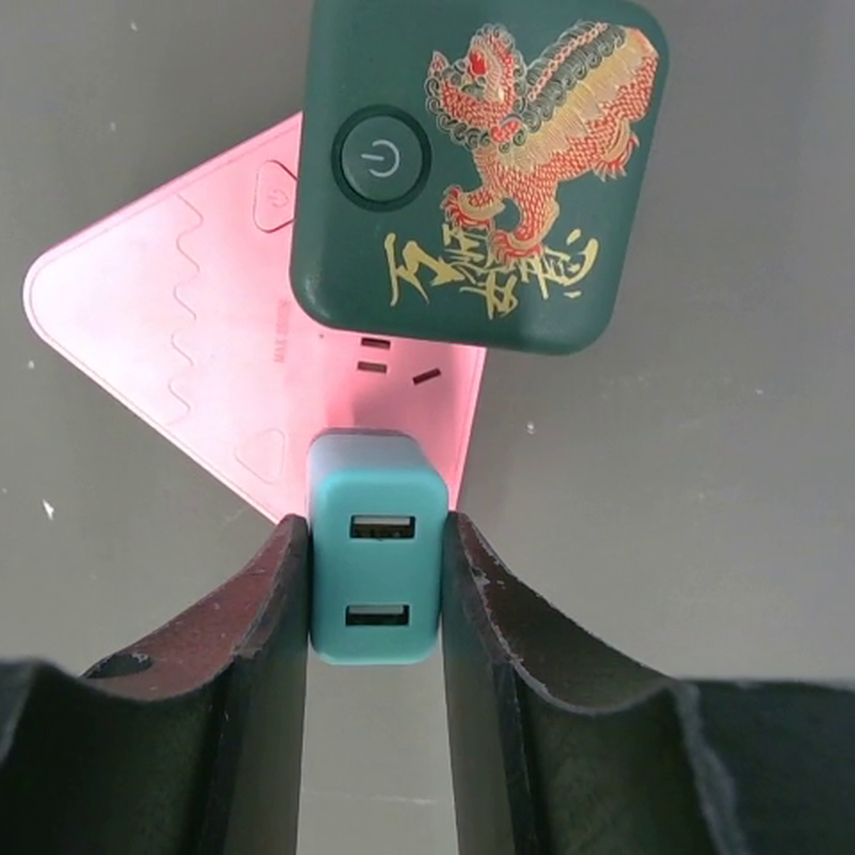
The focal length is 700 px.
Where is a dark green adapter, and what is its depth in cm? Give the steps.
Position in the image: (480, 170)
Endpoints: (299, 151), (641, 182)
Size in pixels = √((641 - 299)² + (182 - 151)²) = 343 px
Actual size ≈ 6.1 cm
Depth = focal length · actual size / size in pixels = 700 · 6.1 / 343 = 12.4 cm
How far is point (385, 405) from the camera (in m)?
0.19
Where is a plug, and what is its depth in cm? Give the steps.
Position in the image: (378, 569)
Endpoints: (312, 546), (442, 546)
Size in pixels = 442 - 312 = 130 px
Actual size ≈ 2.4 cm
Depth = focal length · actual size / size in pixels = 700 · 2.4 / 130 = 12.9 cm
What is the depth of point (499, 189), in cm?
12.1
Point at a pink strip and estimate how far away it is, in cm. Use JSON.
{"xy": [168, 339], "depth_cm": 18.2}
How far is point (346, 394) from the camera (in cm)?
18.9
